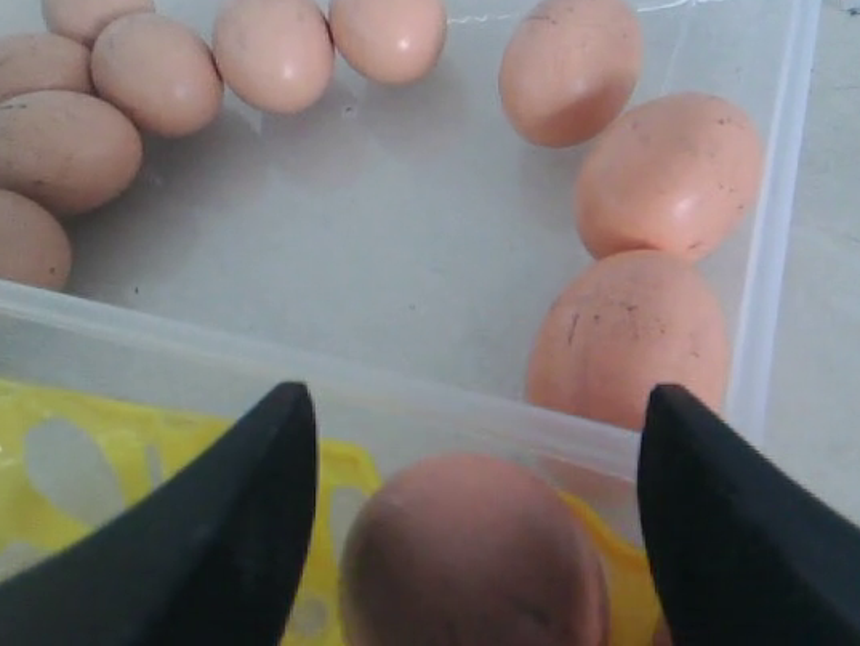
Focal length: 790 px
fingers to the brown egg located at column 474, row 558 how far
Approximately 0.7 inches
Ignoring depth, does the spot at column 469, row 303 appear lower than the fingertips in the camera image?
No
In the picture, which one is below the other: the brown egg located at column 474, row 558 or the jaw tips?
The brown egg located at column 474, row 558
